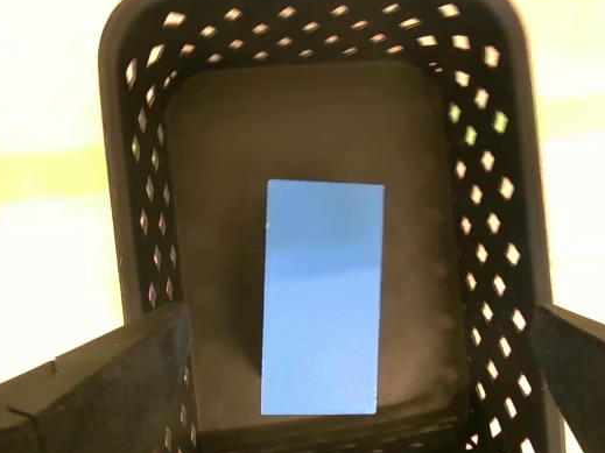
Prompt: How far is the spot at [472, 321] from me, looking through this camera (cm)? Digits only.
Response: 20

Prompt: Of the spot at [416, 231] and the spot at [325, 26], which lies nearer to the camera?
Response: spot at [325, 26]

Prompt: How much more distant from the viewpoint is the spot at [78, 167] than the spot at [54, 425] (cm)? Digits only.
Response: 13

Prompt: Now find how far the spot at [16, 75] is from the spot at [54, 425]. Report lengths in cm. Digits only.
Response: 18

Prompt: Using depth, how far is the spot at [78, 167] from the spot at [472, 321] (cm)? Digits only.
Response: 18

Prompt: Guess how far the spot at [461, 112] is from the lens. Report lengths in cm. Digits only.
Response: 19

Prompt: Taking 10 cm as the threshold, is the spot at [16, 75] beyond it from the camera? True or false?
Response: True.

